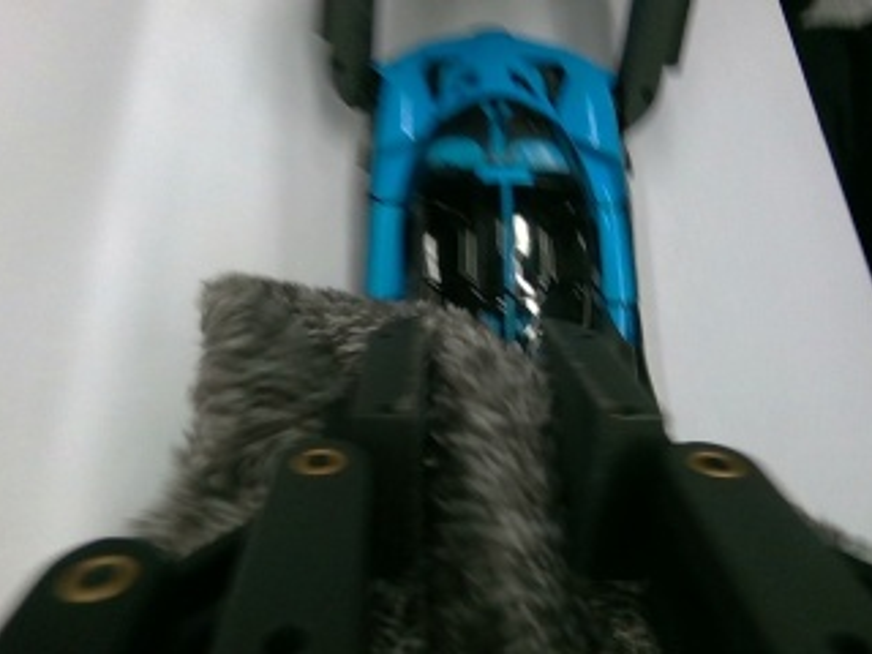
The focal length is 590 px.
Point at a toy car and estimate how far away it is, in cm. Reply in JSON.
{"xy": [505, 175], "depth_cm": 14.3}
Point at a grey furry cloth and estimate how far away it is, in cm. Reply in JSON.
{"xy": [301, 369], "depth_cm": 10.0}
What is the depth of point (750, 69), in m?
0.186
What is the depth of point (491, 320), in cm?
13.2
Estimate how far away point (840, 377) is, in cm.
15.5
